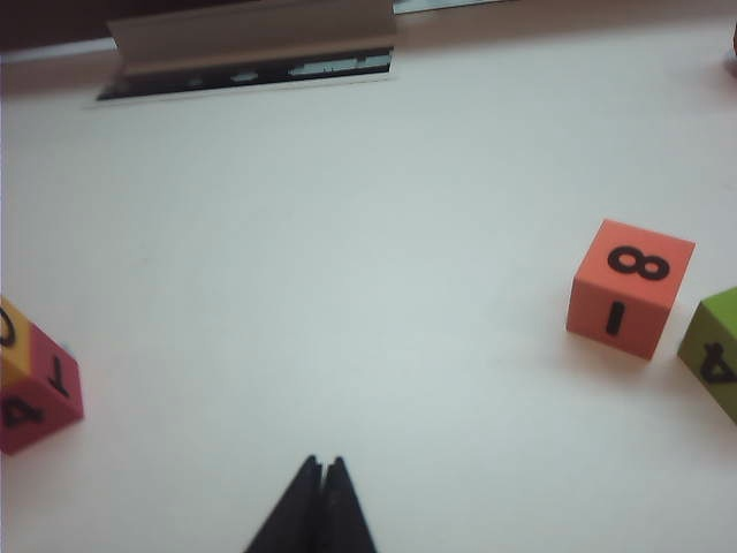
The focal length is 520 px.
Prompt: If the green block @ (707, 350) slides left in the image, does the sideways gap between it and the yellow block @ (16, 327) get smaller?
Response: yes

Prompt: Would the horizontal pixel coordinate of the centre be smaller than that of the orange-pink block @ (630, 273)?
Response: yes

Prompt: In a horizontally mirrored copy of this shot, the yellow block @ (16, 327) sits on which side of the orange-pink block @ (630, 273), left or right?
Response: right

